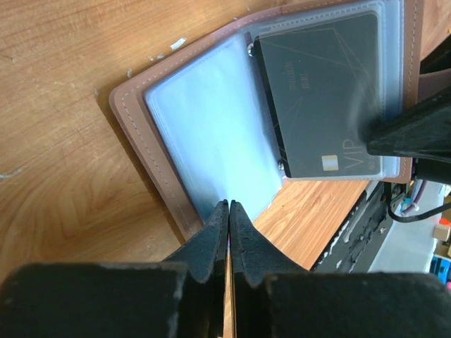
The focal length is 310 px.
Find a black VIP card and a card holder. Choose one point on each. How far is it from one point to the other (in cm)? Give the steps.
Black VIP card: pixel (317, 59), depth: about 13.9 cm
Card holder: pixel (190, 107), depth: about 13.0 cm
Offset in the image plane: about 6.2 cm
Depth offset = 13.9 - 13.0 = 0.9 cm
Total distance = sqrt(offset in the image plane^2 + depth offset^2) = sqrt(6.2^2 + 0.9^2) = 6.3 cm
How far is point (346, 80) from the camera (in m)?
0.140
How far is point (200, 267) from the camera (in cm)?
7.3
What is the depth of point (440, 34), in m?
0.444
